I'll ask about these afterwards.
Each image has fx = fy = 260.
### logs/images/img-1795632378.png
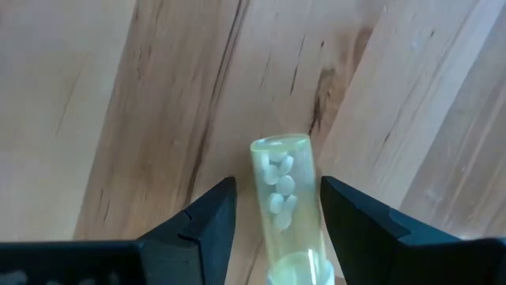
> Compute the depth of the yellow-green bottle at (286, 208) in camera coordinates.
10.4 centimetres or so.
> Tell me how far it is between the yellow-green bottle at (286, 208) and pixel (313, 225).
Roughly 1.5 centimetres.
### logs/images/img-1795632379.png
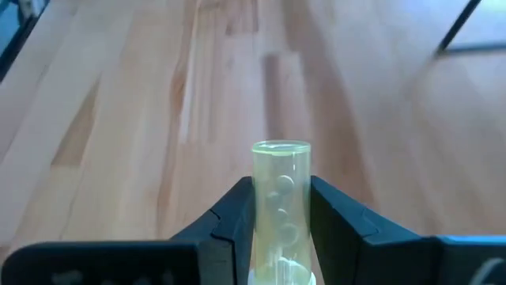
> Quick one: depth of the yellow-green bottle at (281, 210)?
It's about 9.5 centimetres away.
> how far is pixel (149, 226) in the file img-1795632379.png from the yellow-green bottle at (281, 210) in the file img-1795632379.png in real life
Roughly 16.2 centimetres in a straight line.
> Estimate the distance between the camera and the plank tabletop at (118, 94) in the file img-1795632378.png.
The plank tabletop at (118, 94) in the file img-1795632378.png sits about 9.9 centimetres away.
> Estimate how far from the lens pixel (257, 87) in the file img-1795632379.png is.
I'd say 27.9 centimetres.
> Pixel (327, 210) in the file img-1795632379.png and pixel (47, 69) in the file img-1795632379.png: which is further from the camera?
It's pixel (47, 69) in the file img-1795632379.png.
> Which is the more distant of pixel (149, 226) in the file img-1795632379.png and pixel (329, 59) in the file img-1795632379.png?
My answer is pixel (329, 59) in the file img-1795632379.png.
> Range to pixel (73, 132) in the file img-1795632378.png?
Close to 10.2 centimetres.
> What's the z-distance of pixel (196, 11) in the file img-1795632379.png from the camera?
35.0 centimetres or so.
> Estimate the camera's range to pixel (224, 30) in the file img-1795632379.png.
Pixel (224, 30) in the file img-1795632379.png sits about 32.7 centimetres away.
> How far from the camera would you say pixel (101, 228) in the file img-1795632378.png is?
Around 11.1 centimetres.
